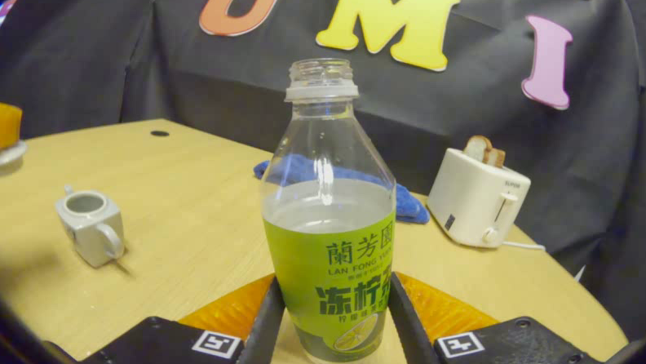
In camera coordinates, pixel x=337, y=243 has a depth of ten centimetres.
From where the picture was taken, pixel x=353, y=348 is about twelve centimetres away.
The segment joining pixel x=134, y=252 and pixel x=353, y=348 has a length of twenty-four centimetres.
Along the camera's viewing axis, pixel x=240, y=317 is nine centimetres out.
